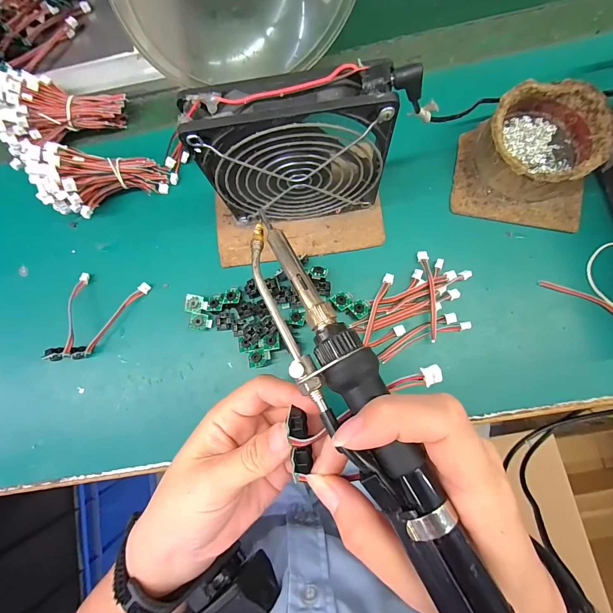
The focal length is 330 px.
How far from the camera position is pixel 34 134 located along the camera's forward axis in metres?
0.296

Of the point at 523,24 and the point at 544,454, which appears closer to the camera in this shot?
the point at 523,24

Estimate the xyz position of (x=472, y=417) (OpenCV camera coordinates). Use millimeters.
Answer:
(130, 87, 255)

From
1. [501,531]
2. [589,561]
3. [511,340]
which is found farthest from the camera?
[589,561]

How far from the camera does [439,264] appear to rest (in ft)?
0.881

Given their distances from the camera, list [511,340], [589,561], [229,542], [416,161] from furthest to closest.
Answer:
[589,561] → [416,161] → [511,340] → [229,542]

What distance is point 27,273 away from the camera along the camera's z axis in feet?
1.006

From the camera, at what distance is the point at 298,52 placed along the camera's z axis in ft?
0.966

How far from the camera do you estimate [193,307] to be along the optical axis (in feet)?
0.899

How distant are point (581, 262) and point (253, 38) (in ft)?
1.101

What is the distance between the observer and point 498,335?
26.1 centimetres

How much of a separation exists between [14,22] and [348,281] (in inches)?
16.94

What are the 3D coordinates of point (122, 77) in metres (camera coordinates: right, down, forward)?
(-0.182, -0.226, 0.323)

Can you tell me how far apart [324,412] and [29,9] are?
1.633 ft

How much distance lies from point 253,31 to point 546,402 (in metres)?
0.392

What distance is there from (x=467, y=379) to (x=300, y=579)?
0.608ft

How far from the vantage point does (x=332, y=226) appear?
0.931 ft

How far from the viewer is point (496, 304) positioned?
0.266 meters

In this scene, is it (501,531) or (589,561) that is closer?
(501,531)

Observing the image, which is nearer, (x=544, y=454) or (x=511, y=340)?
(x=511, y=340)

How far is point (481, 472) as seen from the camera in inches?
4.34

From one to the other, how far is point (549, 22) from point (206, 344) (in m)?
0.428

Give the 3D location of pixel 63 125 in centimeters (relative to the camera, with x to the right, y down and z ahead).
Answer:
(-22.5, -16.7, 30.1)
